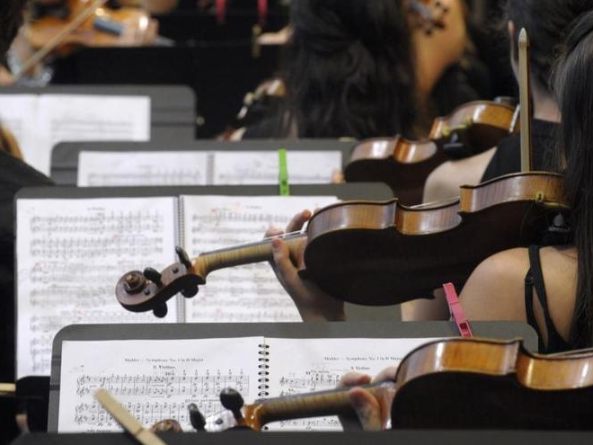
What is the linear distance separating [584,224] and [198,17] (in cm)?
632

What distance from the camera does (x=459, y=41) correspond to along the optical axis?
8124 mm

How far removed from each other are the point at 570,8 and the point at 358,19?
2114 millimetres

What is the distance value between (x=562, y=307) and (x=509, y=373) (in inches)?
31.2

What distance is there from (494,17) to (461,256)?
306cm

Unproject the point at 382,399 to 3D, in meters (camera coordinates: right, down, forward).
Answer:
(0.10, 0.21, 2.97)

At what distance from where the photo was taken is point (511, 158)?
4.93 m

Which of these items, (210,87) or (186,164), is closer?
(186,164)

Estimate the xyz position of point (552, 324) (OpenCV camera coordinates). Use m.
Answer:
(0.36, 0.14, 3.60)

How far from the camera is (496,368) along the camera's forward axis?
284 cm

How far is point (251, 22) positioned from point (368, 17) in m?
3.10

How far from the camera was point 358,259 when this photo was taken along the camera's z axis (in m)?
4.03

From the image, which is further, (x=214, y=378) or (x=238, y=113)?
(x=238, y=113)

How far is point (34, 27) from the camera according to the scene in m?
10.6

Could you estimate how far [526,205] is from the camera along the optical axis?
12.5 ft

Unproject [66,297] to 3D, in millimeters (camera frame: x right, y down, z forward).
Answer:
(-420, 136, 4665)

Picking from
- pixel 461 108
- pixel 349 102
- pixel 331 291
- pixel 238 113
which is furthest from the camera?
pixel 238 113

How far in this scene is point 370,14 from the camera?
6742mm

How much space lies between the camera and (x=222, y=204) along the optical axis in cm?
482

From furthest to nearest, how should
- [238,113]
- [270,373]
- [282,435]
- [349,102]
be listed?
1. [238,113]
2. [349,102]
3. [270,373]
4. [282,435]

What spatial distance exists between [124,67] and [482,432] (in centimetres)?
640

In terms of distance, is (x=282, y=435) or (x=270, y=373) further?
(x=270, y=373)

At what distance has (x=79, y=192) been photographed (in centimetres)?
474
